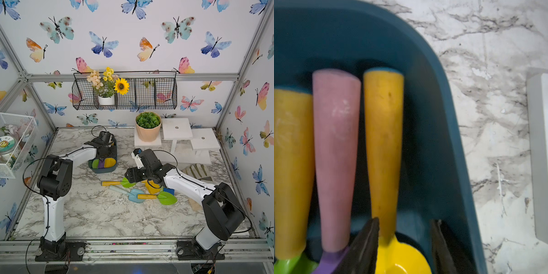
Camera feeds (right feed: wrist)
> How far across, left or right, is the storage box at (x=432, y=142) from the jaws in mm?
right by 17
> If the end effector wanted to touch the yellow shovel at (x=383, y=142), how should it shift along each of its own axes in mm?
left by 13, up by 42, forward by 24
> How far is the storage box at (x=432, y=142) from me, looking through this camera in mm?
92
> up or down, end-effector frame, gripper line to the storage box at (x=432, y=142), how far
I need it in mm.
up by 45
